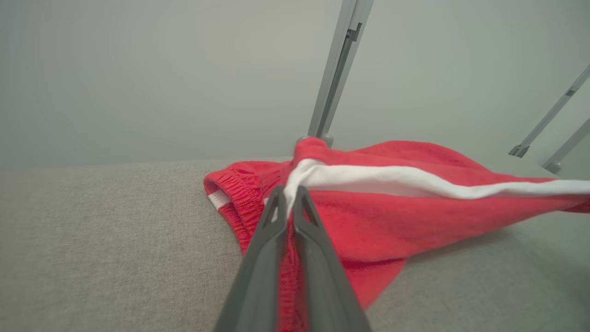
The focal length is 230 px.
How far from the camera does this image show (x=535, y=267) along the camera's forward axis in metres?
0.221

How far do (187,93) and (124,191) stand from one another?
0.308m

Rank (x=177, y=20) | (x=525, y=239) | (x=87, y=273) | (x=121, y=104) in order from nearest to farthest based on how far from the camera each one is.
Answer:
(x=87, y=273)
(x=525, y=239)
(x=177, y=20)
(x=121, y=104)

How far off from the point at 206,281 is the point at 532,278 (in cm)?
29.6

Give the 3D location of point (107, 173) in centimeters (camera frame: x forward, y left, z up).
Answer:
(20.5, 17.5, 0.3)

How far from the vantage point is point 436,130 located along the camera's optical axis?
75.6 centimetres

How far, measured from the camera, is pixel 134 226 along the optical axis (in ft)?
0.539

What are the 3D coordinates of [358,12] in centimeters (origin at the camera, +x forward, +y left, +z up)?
(40.8, -11.7, 30.3)

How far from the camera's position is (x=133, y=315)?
11.9 centimetres

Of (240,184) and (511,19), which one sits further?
(511,19)

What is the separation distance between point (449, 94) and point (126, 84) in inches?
32.19

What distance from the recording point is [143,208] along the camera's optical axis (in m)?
0.180

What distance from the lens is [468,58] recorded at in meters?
0.600

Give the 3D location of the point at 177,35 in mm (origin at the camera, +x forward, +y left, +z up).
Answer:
(373, 199, 239)

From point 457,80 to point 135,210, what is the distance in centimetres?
81.8

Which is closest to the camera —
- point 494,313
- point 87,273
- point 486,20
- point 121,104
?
point 87,273

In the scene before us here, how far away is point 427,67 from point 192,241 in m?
0.683

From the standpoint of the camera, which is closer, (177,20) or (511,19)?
(177,20)

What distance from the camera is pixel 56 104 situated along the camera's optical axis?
37.2 centimetres

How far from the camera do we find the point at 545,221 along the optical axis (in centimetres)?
30.6

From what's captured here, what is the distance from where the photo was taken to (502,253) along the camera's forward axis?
0.224 metres

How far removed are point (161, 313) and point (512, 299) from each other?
0.867 feet

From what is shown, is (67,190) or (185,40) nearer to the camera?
(67,190)
